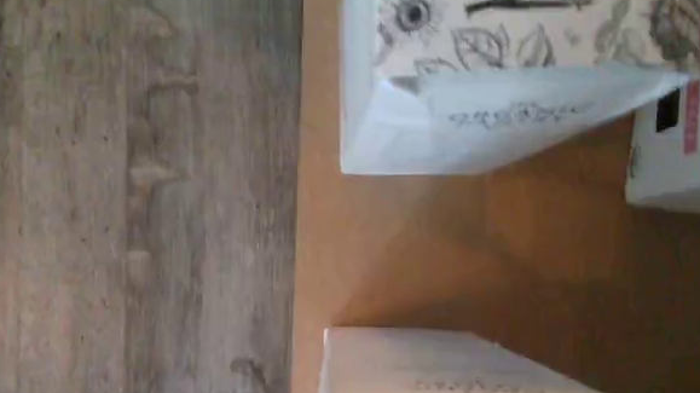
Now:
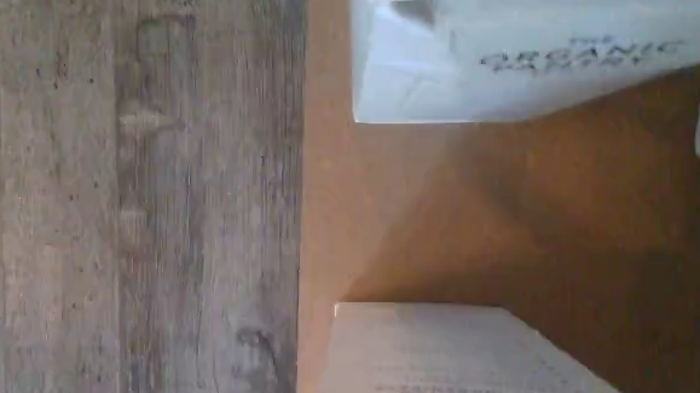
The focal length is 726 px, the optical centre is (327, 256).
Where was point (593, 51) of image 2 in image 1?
[525, 111]
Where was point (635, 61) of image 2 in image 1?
[556, 118]
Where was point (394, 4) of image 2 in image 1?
[391, 79]
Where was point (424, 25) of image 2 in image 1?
[411, 93]
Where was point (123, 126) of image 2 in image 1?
[133, 178]
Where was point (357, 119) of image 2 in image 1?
[344, 170]
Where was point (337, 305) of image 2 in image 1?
[327, 329]
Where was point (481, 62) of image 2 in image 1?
[450, 118]
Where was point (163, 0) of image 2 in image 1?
[171, 70]
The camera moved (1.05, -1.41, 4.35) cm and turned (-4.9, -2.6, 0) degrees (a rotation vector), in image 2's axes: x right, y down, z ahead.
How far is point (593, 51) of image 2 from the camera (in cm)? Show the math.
In image 1: (525, 111)
Lens distortion: small
Corrected for the turn = (525, 111) rotated by (4.9, 2.6, 0) degrees = (566, 43)
Shift in x = 566 - 593 = -27 px
Pixels from centre = 566 - 327 = 239 px
Depth = (focal length * move right - pixels from centre * move ahead) / shift = (726 * 1.05 - 239 * 4.35) / (-27) = (762.3 - 1039.65) / (-27) = -277.35 / (-27) = 10.3 cm
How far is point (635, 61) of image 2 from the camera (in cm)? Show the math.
In image 1: (556, 118)
Lens distortion: small
Corrected for the turn = (556, 118) rotated by (4.9, 2.6, 0) degrees = (598, 50)
Shift in x = 598 - 635 = -37 px
Pixels from centre = 598 - 327 = 271 px
Depth = (focal length * move right - pixels from centre * move ahead) / shift = (726 * 1.05 - 271 * 4.35) / (-37) = (762.3 - 1178.85) / (-37) = -416.55 / (-37) = 11.3 cm
